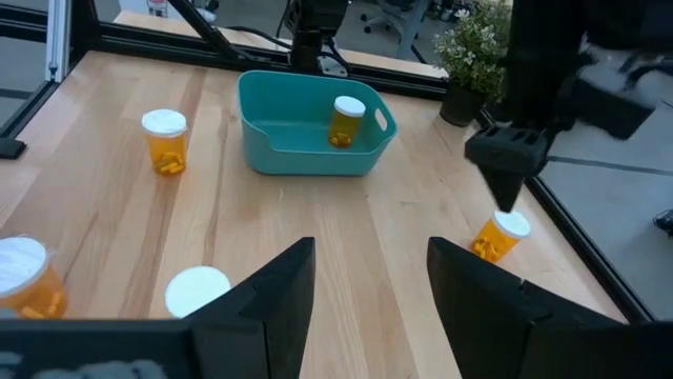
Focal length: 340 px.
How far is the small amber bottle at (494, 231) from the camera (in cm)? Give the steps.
Physical size ~ 4.1 cm
Edge pixels: (485, 222), (511, 248)
Size in pixels = sqrt((511 - 485)**2 + (248 - 222)**2) = 37 px
Distance = focal length * physical size / size in pixels = 340 * 4.1 / 37 = 37.7 cm
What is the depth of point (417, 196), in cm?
48.6
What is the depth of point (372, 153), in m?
0.443
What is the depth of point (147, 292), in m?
0.301
